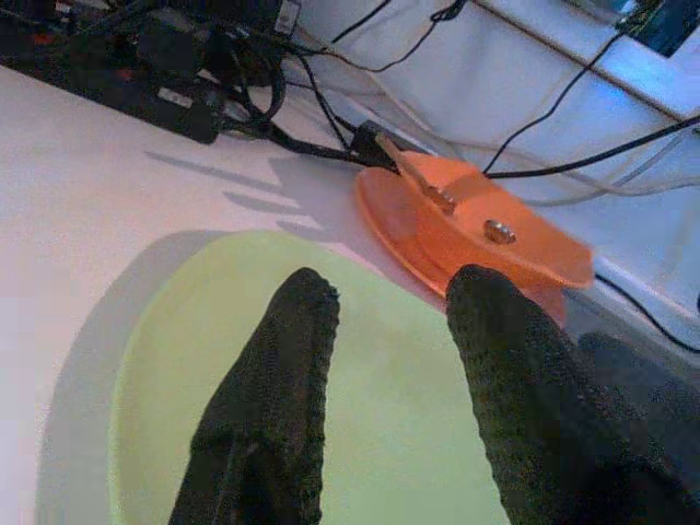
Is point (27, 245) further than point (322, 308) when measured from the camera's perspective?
Yes

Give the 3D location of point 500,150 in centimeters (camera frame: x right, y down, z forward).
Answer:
(17.2, -13.7, 53.1)

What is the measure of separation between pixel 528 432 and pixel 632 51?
0.520 metres

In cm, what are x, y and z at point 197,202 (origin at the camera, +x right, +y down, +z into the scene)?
(-10.3, -4.0, 28.6)

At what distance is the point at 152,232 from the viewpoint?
240 millimetres

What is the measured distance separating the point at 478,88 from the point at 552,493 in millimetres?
534

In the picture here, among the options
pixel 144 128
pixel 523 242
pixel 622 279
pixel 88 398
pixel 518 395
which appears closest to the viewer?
pixel 518 395

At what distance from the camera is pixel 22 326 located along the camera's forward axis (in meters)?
0.165

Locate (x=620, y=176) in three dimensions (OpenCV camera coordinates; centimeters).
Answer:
(29.8, -9.9, 49.9)

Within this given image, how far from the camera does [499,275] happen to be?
0.094 metres

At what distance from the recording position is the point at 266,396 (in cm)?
6.4

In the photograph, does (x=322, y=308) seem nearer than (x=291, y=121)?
Yes

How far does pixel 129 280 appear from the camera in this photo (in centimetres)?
20.6

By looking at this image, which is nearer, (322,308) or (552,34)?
(322,308)

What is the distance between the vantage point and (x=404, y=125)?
0.560m

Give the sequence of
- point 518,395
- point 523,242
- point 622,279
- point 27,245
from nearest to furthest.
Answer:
point 518,395, point 27,245, point 523,242, point 622,279

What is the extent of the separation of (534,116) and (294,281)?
497mm

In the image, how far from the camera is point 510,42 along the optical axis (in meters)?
0.491

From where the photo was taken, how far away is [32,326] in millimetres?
167

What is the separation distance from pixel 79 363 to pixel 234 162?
22.2cm

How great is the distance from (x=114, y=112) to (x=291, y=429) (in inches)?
13.41

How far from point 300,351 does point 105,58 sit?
354 mm

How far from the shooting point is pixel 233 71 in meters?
0.426
